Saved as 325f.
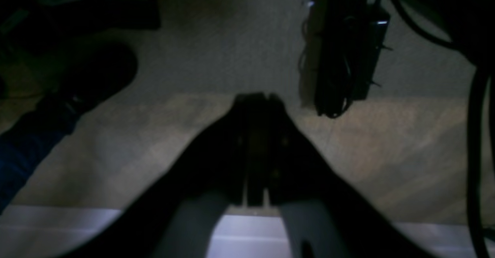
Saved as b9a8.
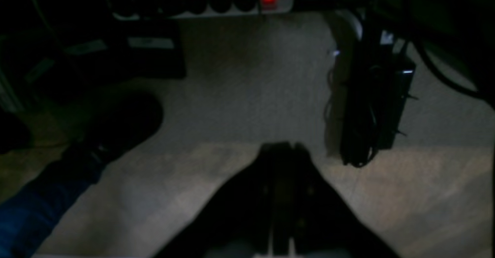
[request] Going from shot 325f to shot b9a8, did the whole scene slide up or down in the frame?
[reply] down
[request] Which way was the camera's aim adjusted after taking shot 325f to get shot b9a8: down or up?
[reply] up
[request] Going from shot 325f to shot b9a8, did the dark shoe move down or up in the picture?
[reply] down
